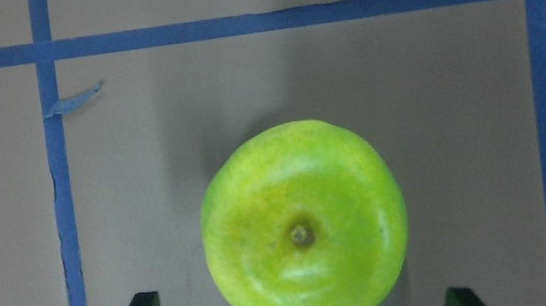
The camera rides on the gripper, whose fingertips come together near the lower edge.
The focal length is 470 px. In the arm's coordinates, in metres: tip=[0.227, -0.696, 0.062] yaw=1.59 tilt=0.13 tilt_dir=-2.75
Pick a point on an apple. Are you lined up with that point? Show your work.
Apple: at (304, 226)
Going straight down, the gripper lands at: (299, 290)
Gap right in the image ≈ 0.002 m
Gap up in the image ≈ 0.023 m
Image right, in the arm's axes = (cos(yaw), sin(yaw)) = (cos(1.59), sin(1.59)) = (-0.019, 1.000)
Image up, in the arm's axes = (-sin(yaw), cos(yaw)) = (-1.000, -0.019)
Move = gap right * image right + gap up * image up = 0.002 * (-0.019, 1.000) + 0.023 * (-1.000, -0.019) = (-0.023, 0.002) m
Goal = tip + move = (0.227, -0.696) + (-0.023, 0.002) = (0.204, -0.694) m
Length of the move = sqrt((-0.023)^2 + 0.002^2) = 0.023 m
Lined up (within 0.02 m)? 0.023 >= 0.02, so no
